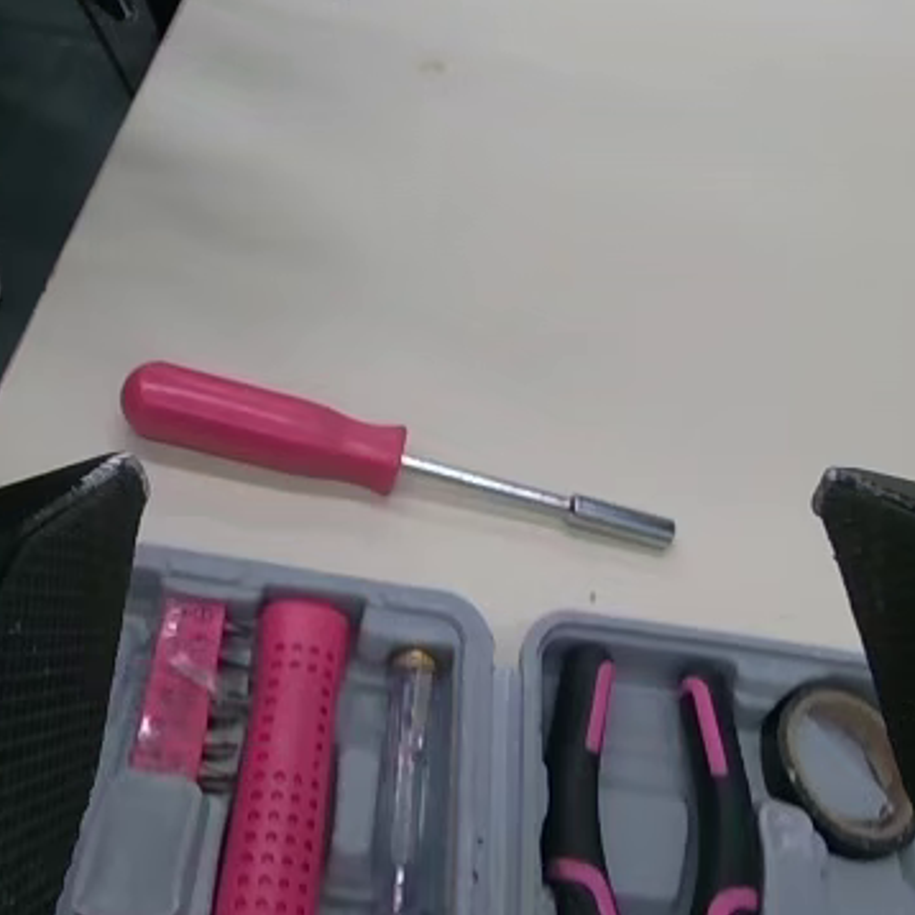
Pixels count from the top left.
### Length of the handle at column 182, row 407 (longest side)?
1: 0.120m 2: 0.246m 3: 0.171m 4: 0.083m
4

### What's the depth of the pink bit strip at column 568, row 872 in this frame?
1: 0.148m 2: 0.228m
2

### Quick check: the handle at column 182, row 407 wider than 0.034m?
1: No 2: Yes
1

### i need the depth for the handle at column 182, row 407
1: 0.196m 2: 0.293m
2

